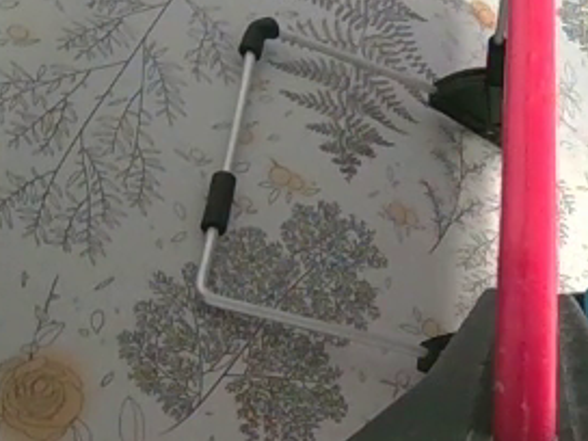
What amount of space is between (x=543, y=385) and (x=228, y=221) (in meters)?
0.312

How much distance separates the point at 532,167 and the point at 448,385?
0.087 ft

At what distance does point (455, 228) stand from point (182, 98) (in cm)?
14.1

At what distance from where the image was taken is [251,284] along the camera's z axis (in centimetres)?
39.3

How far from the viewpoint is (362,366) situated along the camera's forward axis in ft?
1.298

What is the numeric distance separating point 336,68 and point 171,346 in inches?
7.07

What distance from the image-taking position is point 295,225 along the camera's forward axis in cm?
41.9

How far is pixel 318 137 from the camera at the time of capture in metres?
0.451

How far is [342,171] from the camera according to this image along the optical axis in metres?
0.446

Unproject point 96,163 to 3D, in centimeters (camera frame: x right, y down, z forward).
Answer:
(-7.3, -2.3, 39.2)

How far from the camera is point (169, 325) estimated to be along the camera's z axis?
369 mm

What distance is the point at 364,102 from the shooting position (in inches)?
18.79

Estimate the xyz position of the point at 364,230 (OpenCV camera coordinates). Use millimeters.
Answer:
(33, 4, 435)

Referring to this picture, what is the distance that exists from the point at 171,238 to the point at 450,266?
134 mm

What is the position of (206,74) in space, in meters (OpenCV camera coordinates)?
(-0.037, -0.066, 0.441)

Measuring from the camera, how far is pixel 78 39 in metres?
0.419

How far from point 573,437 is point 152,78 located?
1.178 ft

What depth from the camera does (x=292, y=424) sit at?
370mm
